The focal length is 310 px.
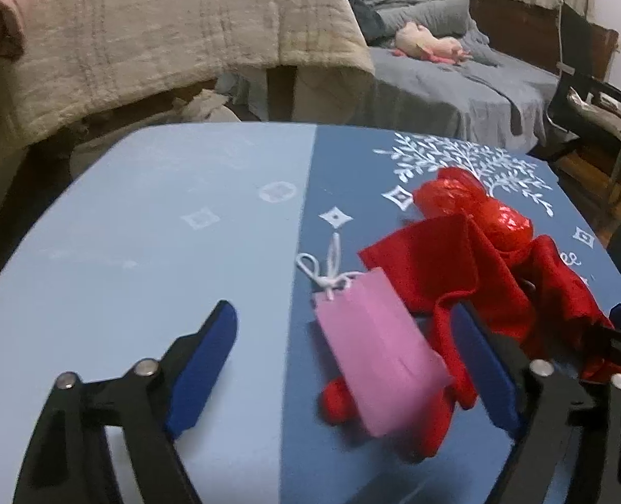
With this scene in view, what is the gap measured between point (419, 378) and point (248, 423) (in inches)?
3.12

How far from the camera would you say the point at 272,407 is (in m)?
0.135

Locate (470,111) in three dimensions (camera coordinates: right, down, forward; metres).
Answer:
(0.424, -0.373, 0.696)

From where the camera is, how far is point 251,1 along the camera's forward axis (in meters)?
0.403

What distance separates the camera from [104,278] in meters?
0.186

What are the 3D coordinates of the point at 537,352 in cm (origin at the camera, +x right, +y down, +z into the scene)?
(12.2, 5.9, 13.3)

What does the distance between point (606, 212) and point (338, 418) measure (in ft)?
5.963

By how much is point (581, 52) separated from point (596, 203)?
802mm

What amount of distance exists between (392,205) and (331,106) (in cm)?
43.2

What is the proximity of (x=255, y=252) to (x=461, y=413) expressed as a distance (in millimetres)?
157

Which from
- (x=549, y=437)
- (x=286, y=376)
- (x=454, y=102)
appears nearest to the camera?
(x=549, y=437)

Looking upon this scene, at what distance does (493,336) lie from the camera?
8.4cm

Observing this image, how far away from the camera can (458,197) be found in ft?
0.639

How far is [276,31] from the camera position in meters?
0.471

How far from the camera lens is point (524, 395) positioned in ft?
0.201

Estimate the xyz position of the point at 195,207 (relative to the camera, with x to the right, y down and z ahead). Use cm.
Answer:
(-9.4, -3.4, 24.2)

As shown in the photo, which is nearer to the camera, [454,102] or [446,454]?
[446,454]

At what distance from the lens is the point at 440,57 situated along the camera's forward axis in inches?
36.86

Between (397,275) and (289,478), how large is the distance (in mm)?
117

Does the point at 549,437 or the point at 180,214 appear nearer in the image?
the point at 549,437

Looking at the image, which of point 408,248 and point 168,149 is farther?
point 168,149

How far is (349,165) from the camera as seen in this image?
11.31 inches

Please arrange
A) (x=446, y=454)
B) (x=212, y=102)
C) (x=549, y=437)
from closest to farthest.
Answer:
(x=549, y=437) → (x=446, y=454) → (x=212, y=102)
